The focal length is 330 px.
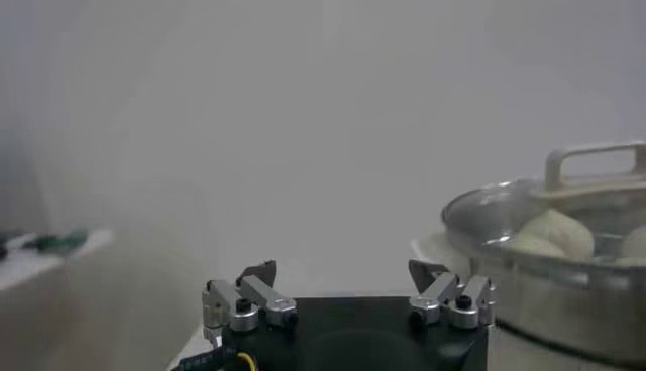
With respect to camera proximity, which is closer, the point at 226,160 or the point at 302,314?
the point at 302,314

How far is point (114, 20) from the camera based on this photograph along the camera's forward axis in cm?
60.1

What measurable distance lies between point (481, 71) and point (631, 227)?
329mm

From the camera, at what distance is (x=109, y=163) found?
65.2cm

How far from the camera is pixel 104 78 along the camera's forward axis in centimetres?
62.2

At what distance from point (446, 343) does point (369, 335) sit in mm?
31

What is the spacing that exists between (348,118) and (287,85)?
0.419 ft

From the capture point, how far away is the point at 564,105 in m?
0.58

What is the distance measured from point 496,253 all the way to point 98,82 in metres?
0.72

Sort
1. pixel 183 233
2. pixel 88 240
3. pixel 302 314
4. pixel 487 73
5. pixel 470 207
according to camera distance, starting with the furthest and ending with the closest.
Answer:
pixel 183 233
pixel 487 73
pixel 88 240
pixel 470 207
pixel 302 314

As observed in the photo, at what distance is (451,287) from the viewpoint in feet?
0.58

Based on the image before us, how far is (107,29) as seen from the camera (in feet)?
1.98

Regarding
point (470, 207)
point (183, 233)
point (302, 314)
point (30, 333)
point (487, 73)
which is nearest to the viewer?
point (302, 314)

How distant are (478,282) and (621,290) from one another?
0.11 metres

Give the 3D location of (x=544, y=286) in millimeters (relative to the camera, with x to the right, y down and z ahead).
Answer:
(158, 71, 238)

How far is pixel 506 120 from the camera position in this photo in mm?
595

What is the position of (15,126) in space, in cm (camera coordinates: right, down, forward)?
(-60.9, -12.2, 64.5)

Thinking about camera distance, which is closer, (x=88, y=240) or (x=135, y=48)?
(x=88, y=240)

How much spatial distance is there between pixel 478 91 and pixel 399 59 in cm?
15.3

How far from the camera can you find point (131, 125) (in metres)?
0.64

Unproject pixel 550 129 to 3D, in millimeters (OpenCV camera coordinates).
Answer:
(405, -107, 593)

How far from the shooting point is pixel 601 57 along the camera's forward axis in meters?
0.56

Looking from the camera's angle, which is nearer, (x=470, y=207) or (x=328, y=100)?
(x=470, y=207)
